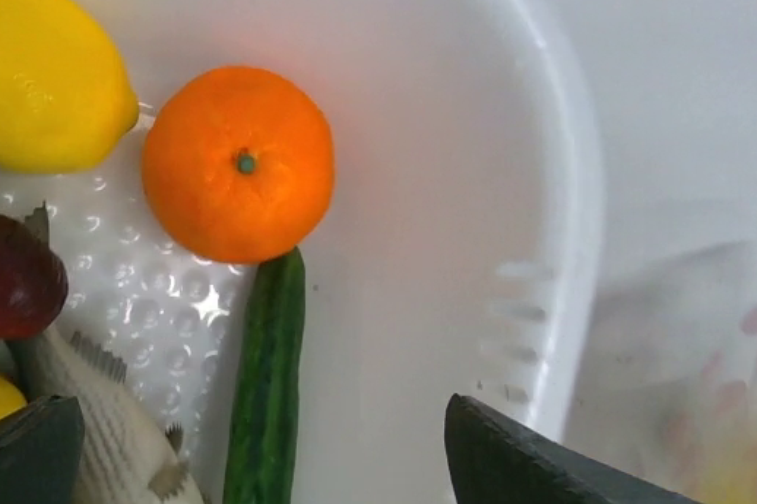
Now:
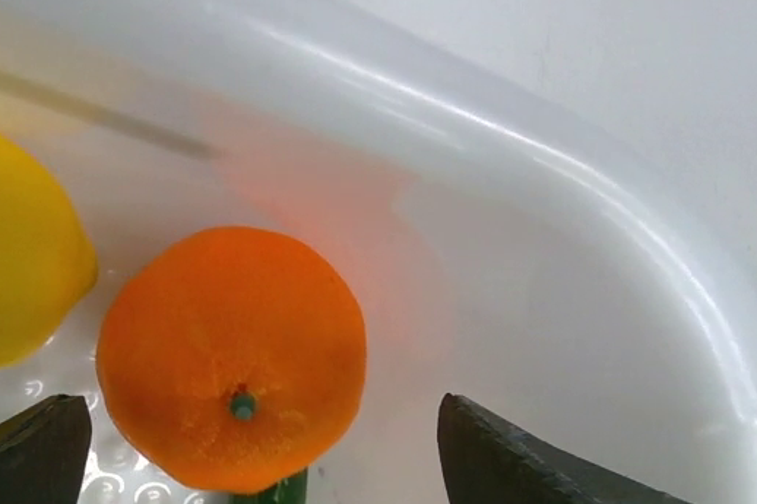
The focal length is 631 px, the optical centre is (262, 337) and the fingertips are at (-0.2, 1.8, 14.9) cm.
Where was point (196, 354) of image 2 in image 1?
[212, 129]
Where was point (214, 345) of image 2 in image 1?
[225, 121]
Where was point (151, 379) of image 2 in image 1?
[180, 155]
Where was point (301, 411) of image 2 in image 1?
[287, 164]
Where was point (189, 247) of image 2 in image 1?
[202, 77]
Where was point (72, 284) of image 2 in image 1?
[122, 112]
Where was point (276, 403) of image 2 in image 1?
[269, 159]
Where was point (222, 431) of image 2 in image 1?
[233, 182]
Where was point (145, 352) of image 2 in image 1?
[176, 143]
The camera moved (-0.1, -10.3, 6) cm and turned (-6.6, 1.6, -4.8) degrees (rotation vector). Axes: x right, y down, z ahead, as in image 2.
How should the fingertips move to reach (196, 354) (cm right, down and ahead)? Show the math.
Same point in image 1: (212, 129)
Lens distortion: small
Without the rotation = (212, 129) rotated by (6.6, -1.6, 4.8) degrees = (213, 40)
Disparity in y = 40 - 354 = -314 px
Pixels from centre = 40 - 337 = -297 px
Depth = (focal length * move down - pixels from centre * move ahead) / disparity = (631 * (-10.3) - (-297) * 6) / (-314) = (-6499.3 - (-1782)) / (-314) = -4717.3 / (-314) = 15.0 cm
Right of the camera = (x - centre x) * depth / focal length = (196 - 262) * 15.0 / 631 = -1.6 cm
Down from the camera = (y - centre y) * depth / focal length = (354 - 337) * 15.0 / 631 = 0.4 cm
From the fingertips = (right, down, depth) - fingertips = (-1.6, 0.4, 15.0) - (-0.2, 1.8, 14.9) = (-1.4, -1.4, 0.1) cm
Between the fingers? maybe
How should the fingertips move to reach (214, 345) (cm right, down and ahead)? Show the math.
Same point in image 1: (225, 121)
Lens distortion: small
Without the rotation = (225, 121) rotated by (6.6, -1.6, 4.8) degrees = (227, 32)
Disparity in y = 32 - 345 = -313 px
Pixels from centre = 32 - 337 = -305 px
Depth = (focal length * move down - pixels from centre * move ahead) / disparity = (631 * (-10.3) - (-305) * 6) / (-313) = (-6499.3 - (-1830)) / (-313) = -4669.3 / (-313) = 14.9 cm
Right of the camera = (x - centre x) * depth / focal length = (214 - 262) * 14.9 / 631 = -1.1 cm
Down from the camera = (y - centre y) * depth / focal length = (345 - 337) * 14.9 / 631 = 0.2 cm
From the fingertips = (right, down, depth) - fingertips = (-1.1, 0.2, 14.9) - (-0.2, 1.8, 14.9) = (-0.9, -1.6, 0.0) cm
Between the fingers? maybe
